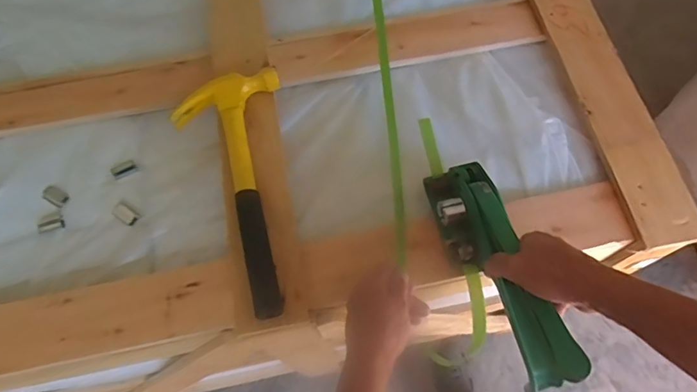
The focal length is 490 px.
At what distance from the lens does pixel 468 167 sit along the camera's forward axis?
1.982ft

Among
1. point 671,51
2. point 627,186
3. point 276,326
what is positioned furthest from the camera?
point 671,51

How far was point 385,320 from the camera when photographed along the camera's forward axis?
0.473m

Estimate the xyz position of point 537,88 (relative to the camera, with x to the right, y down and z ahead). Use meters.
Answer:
(0.268, -0.152, 0.694)

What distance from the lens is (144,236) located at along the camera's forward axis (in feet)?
2.067

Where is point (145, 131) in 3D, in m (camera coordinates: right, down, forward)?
(-0.281, -0.090, 0.688)

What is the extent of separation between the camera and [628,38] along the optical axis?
2059 millimetres

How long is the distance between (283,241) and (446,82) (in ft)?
1.075

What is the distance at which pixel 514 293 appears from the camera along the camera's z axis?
495mm

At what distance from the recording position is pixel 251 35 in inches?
28.54

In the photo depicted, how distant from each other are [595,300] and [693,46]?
181.2 cm

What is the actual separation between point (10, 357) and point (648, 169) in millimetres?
777

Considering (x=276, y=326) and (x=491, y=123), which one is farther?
(x=491, y=123)

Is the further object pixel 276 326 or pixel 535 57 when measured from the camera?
pixel 535 57

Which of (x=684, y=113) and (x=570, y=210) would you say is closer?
(x=570, y=210)

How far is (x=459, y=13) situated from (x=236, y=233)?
1.545 ft

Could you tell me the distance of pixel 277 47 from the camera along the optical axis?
720 mm

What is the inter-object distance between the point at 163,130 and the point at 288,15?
256mm

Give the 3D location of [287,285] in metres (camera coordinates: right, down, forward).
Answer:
(-0.068, 0.100, 0.556)

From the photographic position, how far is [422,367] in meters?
1.270

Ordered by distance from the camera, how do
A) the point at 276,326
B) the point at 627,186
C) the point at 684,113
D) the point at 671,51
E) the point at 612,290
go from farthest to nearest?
the point at 671,51 → the point at 684,113 → the point at 627,186 → the point at 276,326 → the point at 612,290

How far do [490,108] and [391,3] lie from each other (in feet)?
0.754

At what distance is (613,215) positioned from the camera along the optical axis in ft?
1.970
